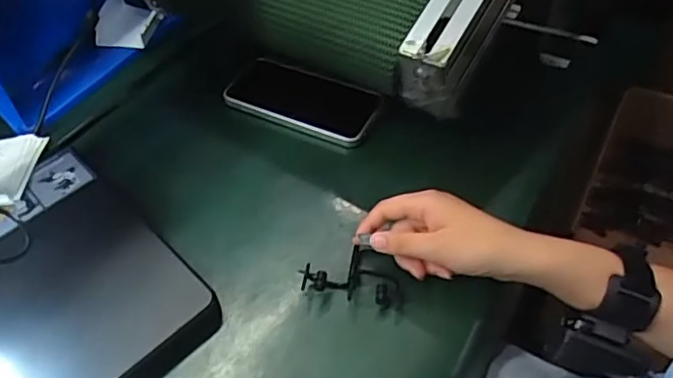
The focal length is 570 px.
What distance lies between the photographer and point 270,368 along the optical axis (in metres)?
0.433

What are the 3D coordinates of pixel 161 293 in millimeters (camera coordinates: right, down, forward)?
(-142, 85, 456)

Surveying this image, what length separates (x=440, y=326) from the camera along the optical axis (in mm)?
463

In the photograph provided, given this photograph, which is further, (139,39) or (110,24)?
(110,24)

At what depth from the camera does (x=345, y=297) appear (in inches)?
18.57

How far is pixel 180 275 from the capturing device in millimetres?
462

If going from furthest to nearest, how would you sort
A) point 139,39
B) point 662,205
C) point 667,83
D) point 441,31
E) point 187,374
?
point 667,83, point 662,205, point 139,39, point 441,31, point 187,374

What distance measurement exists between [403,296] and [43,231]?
31.3 centimetres

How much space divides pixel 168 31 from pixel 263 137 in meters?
0.201

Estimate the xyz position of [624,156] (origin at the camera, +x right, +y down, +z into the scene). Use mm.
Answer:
(536, -62, 1120)

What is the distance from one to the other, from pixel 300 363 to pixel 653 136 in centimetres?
97.8

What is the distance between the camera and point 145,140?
583 millimetres

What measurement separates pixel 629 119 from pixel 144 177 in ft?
3.119

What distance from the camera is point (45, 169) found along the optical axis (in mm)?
532

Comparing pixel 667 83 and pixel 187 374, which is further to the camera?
pixel 667 83

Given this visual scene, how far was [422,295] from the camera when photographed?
0.470 metres

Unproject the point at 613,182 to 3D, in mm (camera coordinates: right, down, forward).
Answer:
(512, -14, 1111)

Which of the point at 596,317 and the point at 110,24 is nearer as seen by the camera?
the point at 596,317

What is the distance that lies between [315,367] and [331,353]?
0.70 inches

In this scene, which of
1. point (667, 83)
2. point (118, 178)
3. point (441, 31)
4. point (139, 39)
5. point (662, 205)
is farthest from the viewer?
point (667, 83)

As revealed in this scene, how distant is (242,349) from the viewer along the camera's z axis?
1.447 feet

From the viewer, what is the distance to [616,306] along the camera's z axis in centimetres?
43.5

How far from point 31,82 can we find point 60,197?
0.171m
